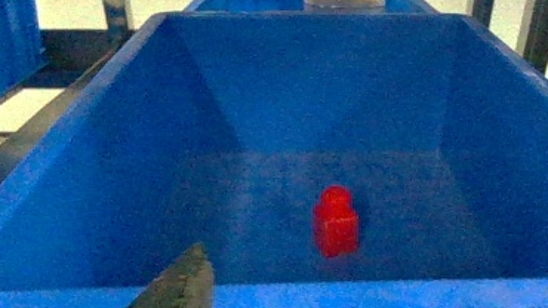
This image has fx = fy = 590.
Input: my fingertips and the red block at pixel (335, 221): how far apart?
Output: Around 16.5 inches to the red block at pixel (335, 221).
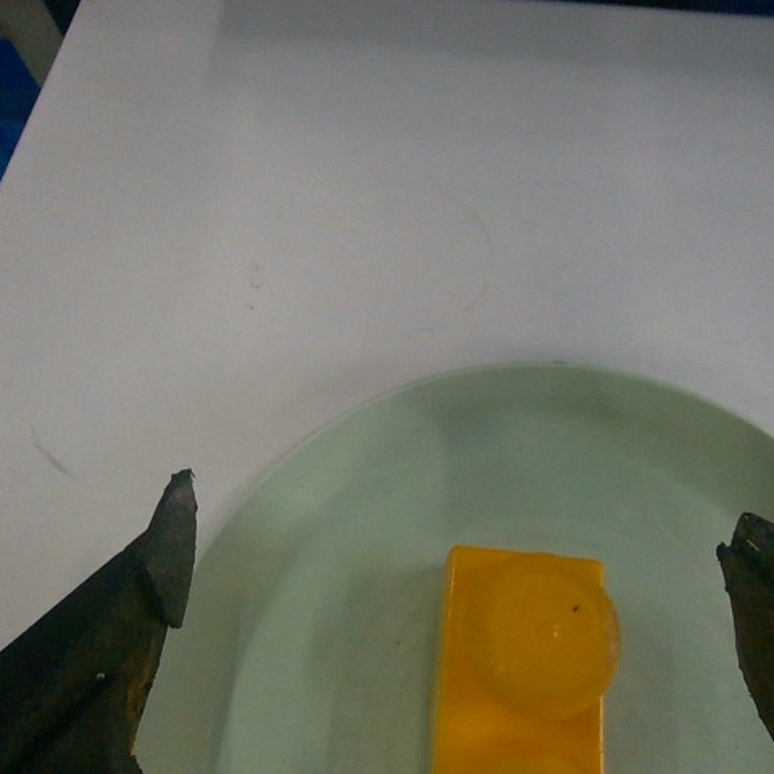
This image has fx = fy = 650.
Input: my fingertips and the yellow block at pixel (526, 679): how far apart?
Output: Around 1.0 inches to the yellow block at pixel (526, 679).
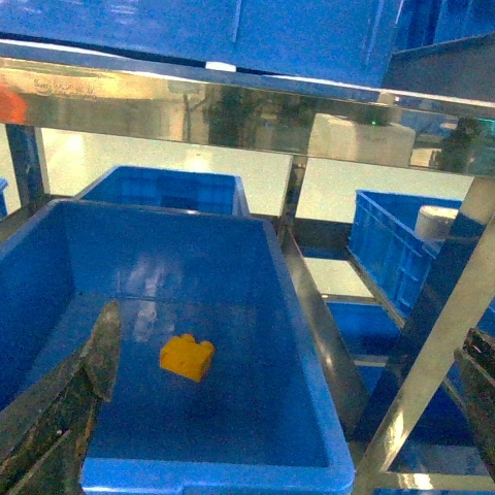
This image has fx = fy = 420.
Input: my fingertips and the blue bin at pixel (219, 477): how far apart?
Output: Around 8.1 inches to the blue bin at pixel (219, 477).
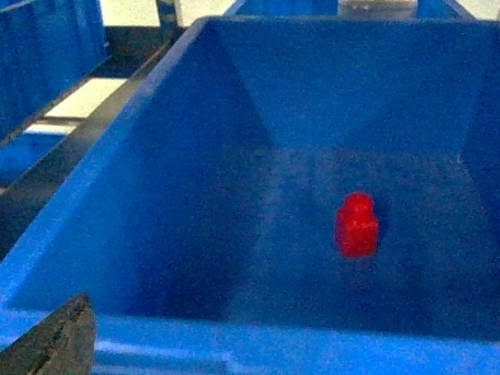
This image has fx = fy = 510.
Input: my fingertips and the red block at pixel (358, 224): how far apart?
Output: Around 15.0 inches to the red block at pixel (358, 224).
